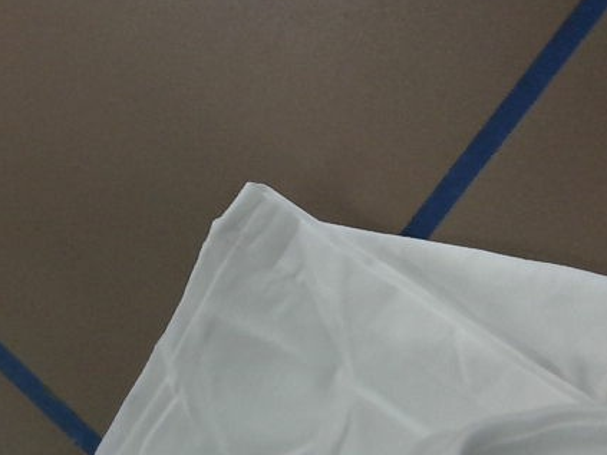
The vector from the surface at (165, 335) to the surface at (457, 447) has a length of 13 cm.
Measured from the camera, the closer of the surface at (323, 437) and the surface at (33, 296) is the surface at (323, 437).
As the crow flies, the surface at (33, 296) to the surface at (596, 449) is 24 cm.
